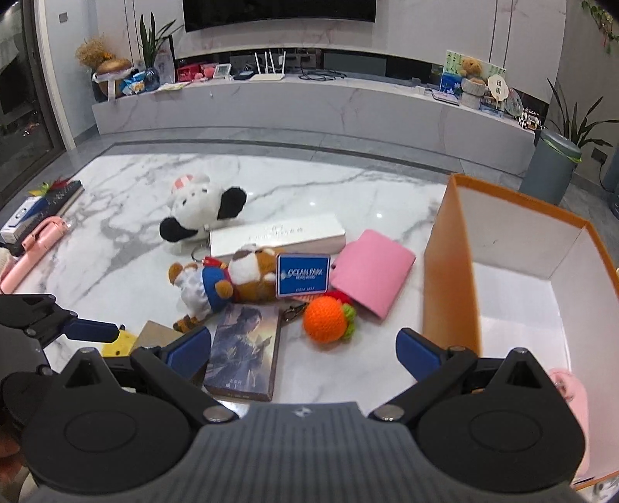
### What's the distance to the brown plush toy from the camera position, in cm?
25.6

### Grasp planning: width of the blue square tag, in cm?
3.7

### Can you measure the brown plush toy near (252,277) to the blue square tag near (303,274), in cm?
4.6

